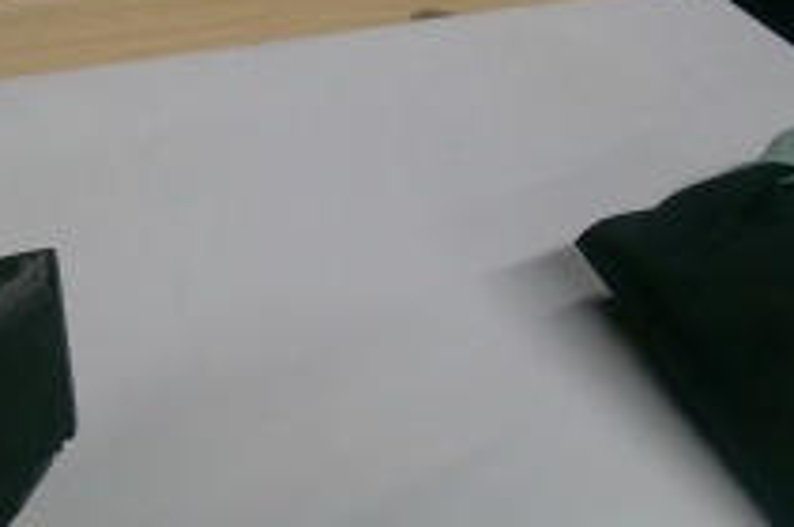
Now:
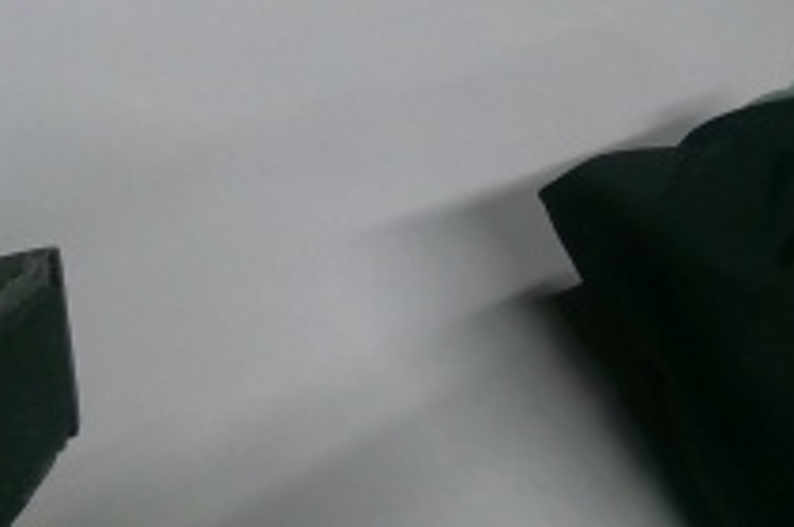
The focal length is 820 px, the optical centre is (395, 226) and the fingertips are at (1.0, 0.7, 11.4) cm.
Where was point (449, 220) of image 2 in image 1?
[527, 267]
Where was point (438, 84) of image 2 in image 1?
[519, 189]
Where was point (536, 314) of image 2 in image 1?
[587, 314]
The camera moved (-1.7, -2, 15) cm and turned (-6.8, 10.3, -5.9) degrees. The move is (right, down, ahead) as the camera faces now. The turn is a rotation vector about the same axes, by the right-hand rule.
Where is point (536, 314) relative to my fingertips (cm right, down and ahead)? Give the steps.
In image 1: (587, 314)
Lens distortion: small
With the camera's turn undone = (587, 314) rotated by (6.8, -10.3, 5.9) degrees = (431, 226)
Shift in x = 431 - 536 = -105 px
Pixels from centre = 431 - 395 = 36 px
Depth = (focal length · move right - pixels from centre · move ahead) / shift = (820 · (-1.7) - 36 · 15) / (-105) = (-1394 - 540) / (-105) = -1934 / (-105) = 18.4 cm
Right of the camera = (x - centre x) · depth / focal length = (536 - 395) · 18.4 / 820 = 3.2 cm
Down from the camera = (y - centre y) · depth / focal length = (314 - 226) · 18.4 / 820 = 2.0 cm
From the fingertips = (right, down, depth) - fingertips = (3.2, 2.0, 18.4) - (1.0, 0.7, 11.4) = (2.2, 1.3, 7.0) cm
Between the fingers? no
